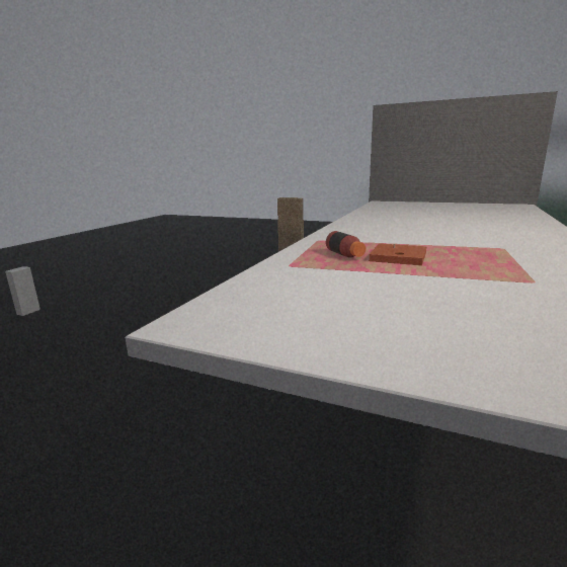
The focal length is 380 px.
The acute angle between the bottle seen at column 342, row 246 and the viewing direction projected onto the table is 23 degrees.
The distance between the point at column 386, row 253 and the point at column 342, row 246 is 8.9 cm.
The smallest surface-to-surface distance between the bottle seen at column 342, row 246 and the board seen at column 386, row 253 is 1.0 cm.
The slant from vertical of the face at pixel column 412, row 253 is 88 degrees.
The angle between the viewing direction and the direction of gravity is 72 degrees.
